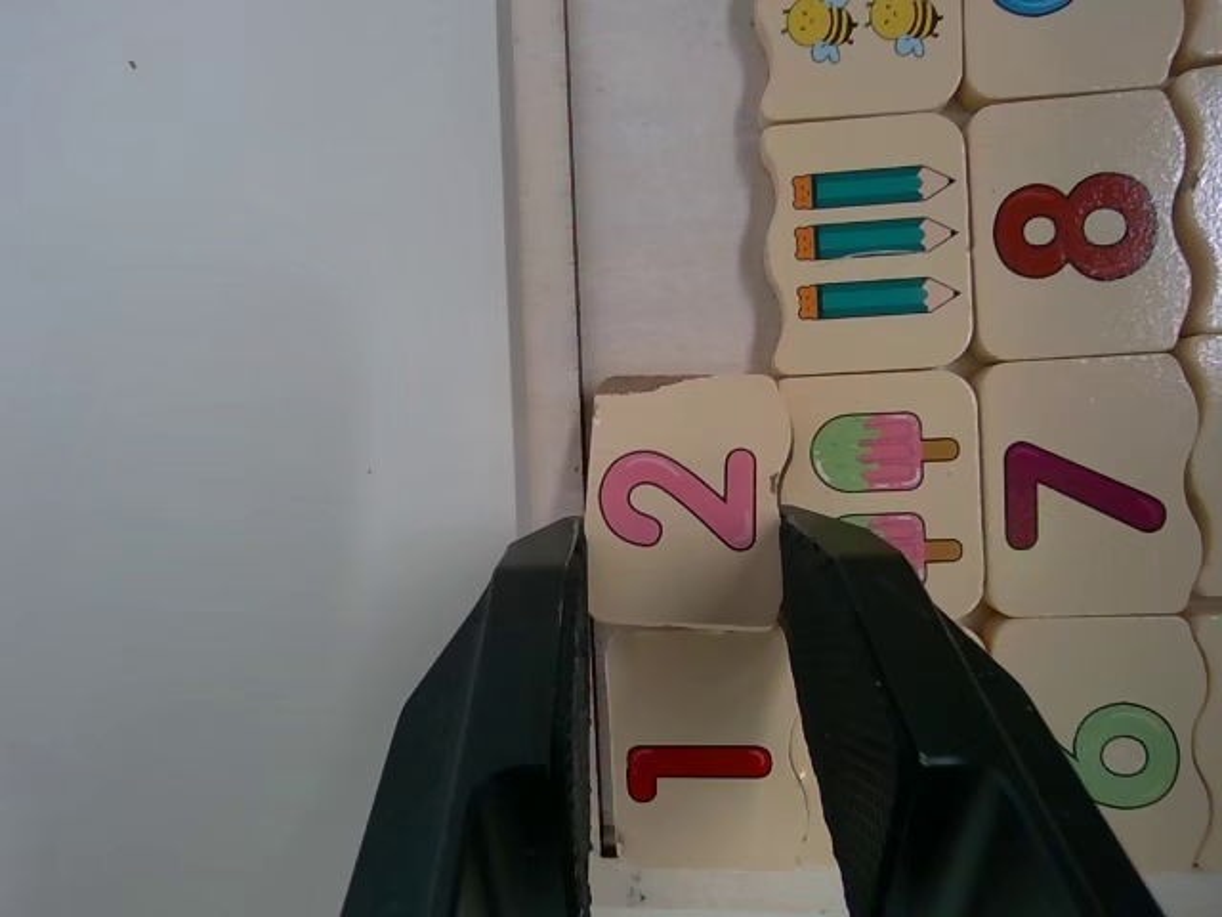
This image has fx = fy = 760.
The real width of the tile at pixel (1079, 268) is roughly 26 millimetres.
